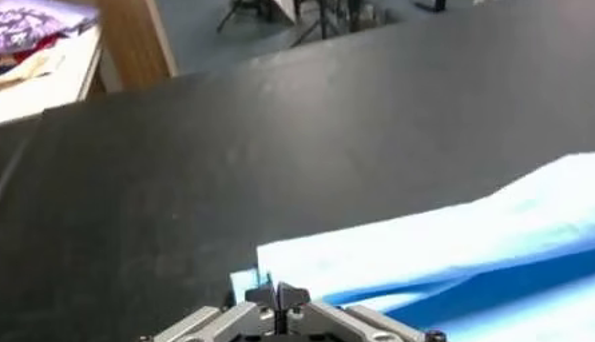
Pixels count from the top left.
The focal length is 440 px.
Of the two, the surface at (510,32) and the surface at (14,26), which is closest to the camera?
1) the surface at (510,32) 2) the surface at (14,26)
1

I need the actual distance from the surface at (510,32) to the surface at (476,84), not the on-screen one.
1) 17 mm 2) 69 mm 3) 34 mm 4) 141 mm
4

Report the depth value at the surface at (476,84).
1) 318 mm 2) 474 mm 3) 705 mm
2

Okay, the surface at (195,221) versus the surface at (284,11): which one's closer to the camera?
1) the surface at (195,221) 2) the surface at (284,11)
1

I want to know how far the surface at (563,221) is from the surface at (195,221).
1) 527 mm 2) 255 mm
2

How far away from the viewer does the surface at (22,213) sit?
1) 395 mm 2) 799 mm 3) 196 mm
1

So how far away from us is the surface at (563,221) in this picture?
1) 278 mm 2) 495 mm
1

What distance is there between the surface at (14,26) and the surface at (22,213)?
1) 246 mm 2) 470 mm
2

